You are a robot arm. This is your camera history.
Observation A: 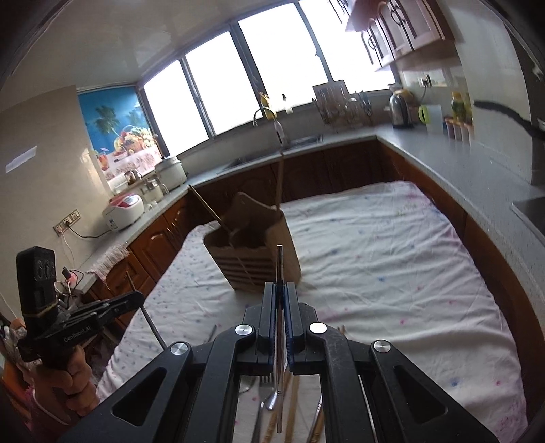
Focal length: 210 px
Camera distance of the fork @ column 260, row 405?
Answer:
0.212 m
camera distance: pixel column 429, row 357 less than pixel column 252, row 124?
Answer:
yes
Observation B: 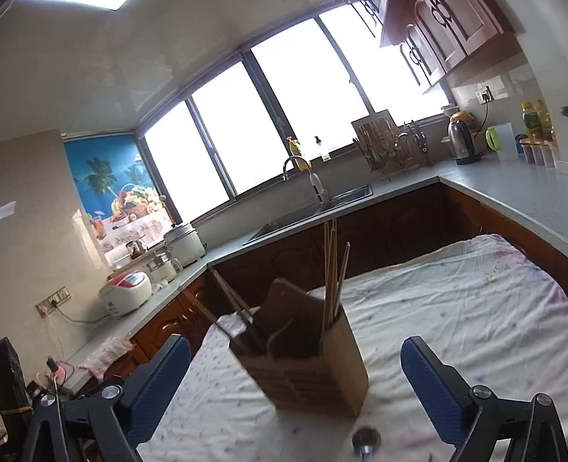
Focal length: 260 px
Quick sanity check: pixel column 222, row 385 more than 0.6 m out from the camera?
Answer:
no
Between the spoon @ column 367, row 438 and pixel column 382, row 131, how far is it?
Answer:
1.565 m
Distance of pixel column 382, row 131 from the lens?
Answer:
1.429 m
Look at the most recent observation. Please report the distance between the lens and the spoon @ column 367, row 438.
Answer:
0.211 m
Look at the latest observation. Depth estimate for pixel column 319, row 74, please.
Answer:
1.747 m
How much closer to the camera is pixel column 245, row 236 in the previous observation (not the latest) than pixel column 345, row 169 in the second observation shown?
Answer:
1.405 m
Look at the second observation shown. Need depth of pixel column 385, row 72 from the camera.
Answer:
1.594 m
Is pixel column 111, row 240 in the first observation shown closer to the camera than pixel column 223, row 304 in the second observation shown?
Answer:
yes
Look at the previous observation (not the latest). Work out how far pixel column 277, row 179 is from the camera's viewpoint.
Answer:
1.378 m
